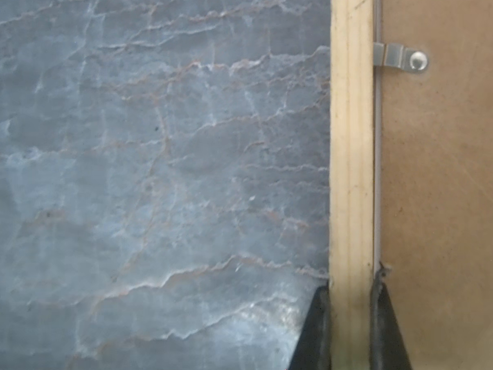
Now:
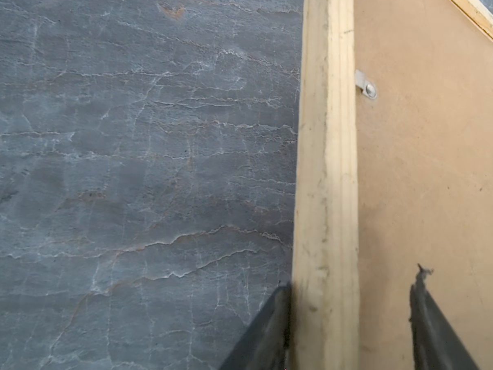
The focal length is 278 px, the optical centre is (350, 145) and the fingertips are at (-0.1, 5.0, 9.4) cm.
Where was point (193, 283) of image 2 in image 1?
[204, 348]
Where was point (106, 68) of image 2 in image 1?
[23, 3]
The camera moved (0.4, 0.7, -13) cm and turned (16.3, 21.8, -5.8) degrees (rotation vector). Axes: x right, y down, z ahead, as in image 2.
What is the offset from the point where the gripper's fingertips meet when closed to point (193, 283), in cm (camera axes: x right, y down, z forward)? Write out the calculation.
Same point in image 1: (204, 348)
Lens distortion: small
Corrected for the turn = (204, 348) rotated by (-16.3, -21.8, 5.8) degrees = (-158, 639)
Disparity in y = 639 − 283 = 356 px
Pixels from centre = 639 − 145 = 494 px
Depth = (focal length × move down − pixels from centre × move ahead) / disparity = (278 × 0.7 − 494 × (-13)) / 356 = (194.6 − (-6422)) / 356 = 6616.6 / 356 = 18.6 cm
Right of the camera ≈ -10.5 cm
Down from the camera ≈ 8.7 cm
Offset = (right, down, depth) − fingertips = (-10.5, 8.7, 18.6) − (-0.1, 5.0, 9.4) = (-10.4, 3.7, 9.2) cm
Between the fingers? no
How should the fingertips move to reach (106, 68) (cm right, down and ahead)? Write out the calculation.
Same point in image 1: (23, 3)
Lens distortion: small
Corrected for the turn = (23, 3) rotated by (-16.3, -21.8, 5.8) degrees = (-292, -37)
Disparity in x = -292 − 106 = -398 px
Pixels from centre = -292 − 350 = -642 px
Depth = (focal length × move right − pixels from centre × move ahead) / disparity = (278 × 0.4 − (-642) × (-13)) / (-398) = (111.2 − 8346) / (-398) = -8234.8 / (-398) = 20.7 cm
Right of the camera ≈ -18.3 cm
Down from the camera ≈ -5.4 cm
Offset = (right, down, depth) − fingertips = (-18.3, -5.4, 20.7) − (-0.1, 5.0, 9.4) = (-18.2, -10.4, 11.3) cm
Between the fingers? no
